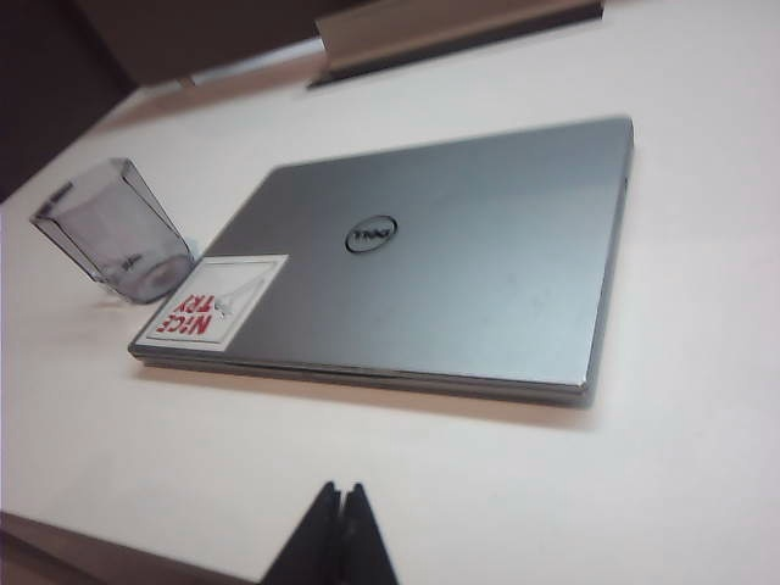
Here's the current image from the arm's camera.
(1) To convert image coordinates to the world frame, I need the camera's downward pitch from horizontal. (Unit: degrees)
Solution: 39
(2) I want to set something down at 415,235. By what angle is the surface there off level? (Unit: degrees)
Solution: 1
